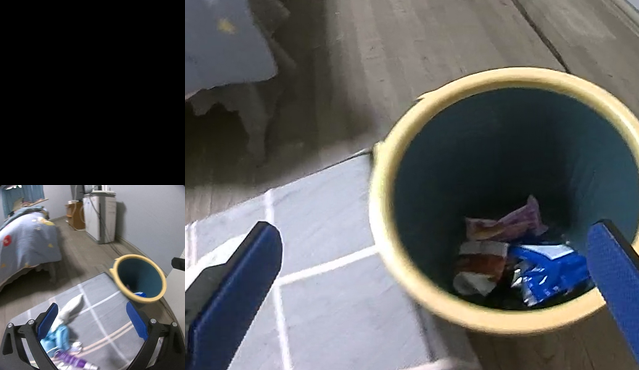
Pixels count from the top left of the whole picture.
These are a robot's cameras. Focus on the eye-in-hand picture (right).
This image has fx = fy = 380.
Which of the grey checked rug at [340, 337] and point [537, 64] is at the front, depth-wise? The grey checked rug at [340, 337]
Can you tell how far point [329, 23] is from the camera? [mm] Approx. 967 millimetres
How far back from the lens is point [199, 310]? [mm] Approx. 73 millimetres
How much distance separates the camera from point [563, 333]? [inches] Approx. 18.6 inches
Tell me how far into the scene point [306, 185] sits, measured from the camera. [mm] Approx. 404 millimetres
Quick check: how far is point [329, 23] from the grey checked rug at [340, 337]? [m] Approx. 0.885 metres
